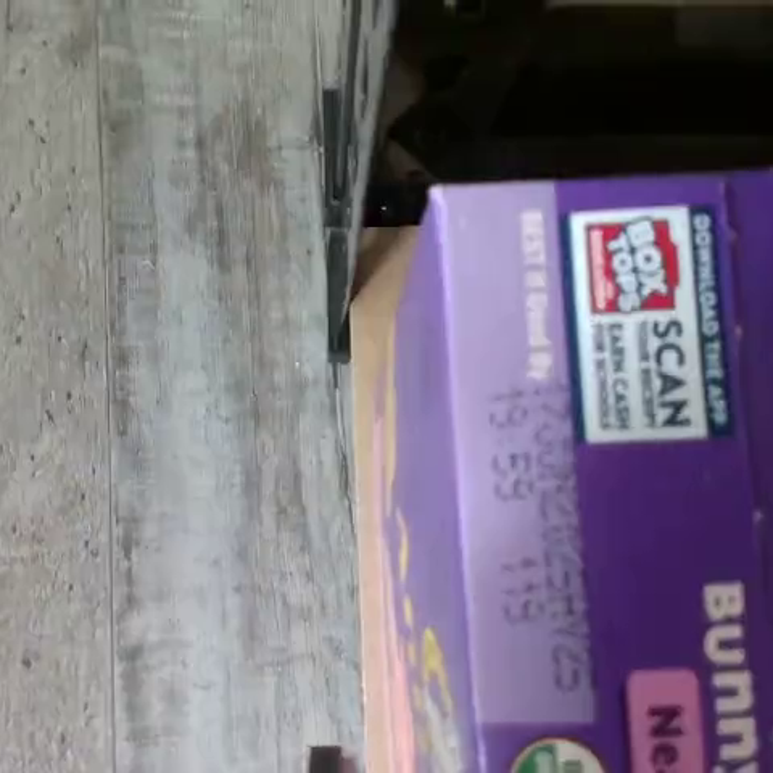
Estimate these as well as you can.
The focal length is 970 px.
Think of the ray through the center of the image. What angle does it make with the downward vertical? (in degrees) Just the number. 10
